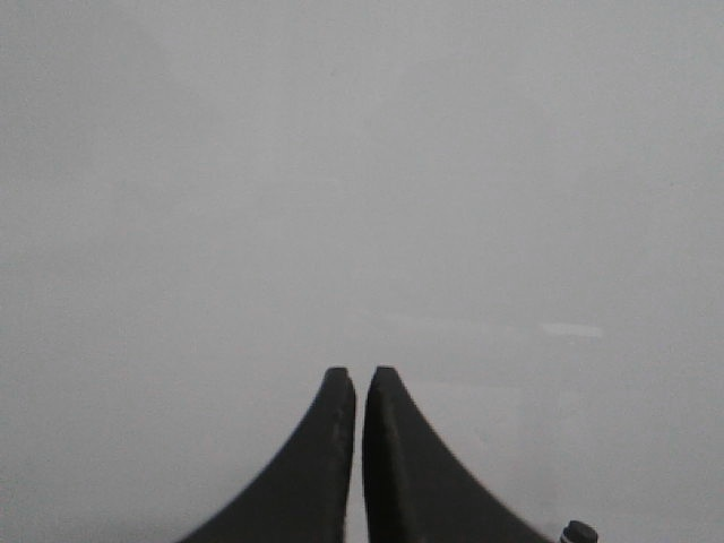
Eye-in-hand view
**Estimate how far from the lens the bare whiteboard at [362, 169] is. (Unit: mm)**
250 millimeters

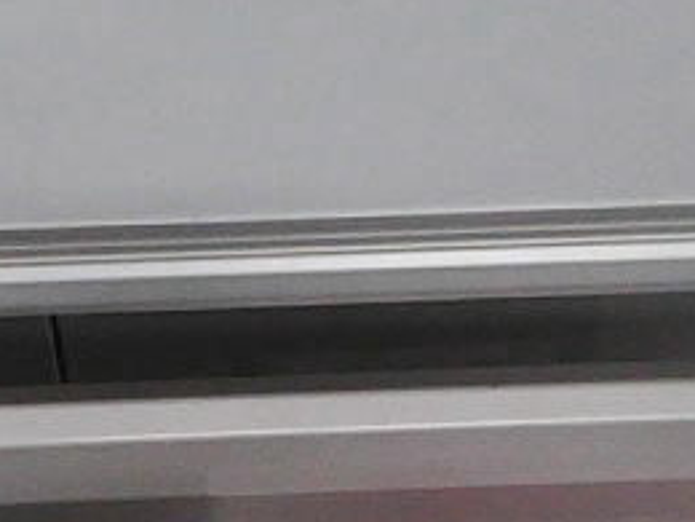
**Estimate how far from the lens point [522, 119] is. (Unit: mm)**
273 millimeters

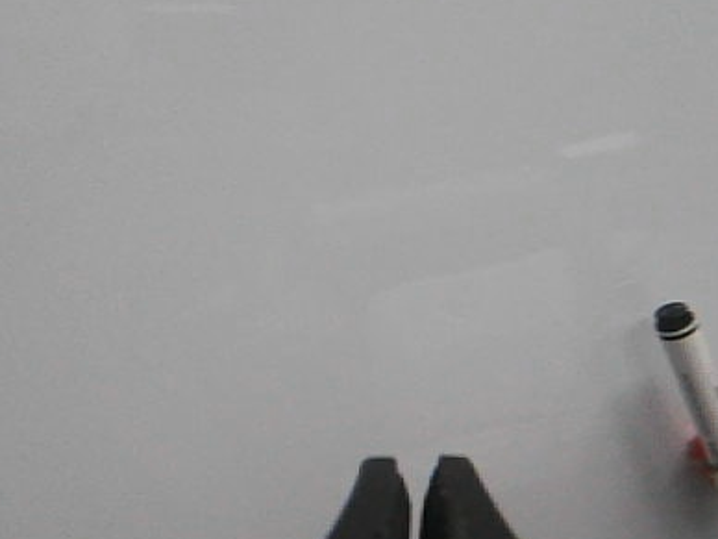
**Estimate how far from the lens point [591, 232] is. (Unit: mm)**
319 millimeters

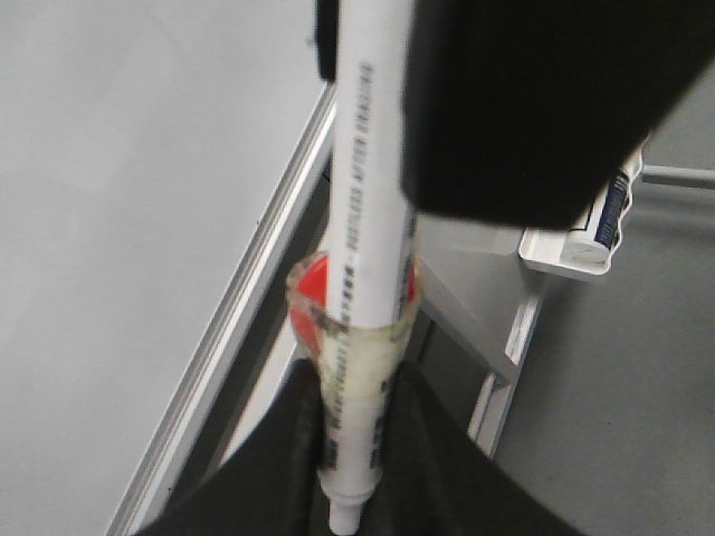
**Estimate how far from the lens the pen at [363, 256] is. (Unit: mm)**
85 millimeters

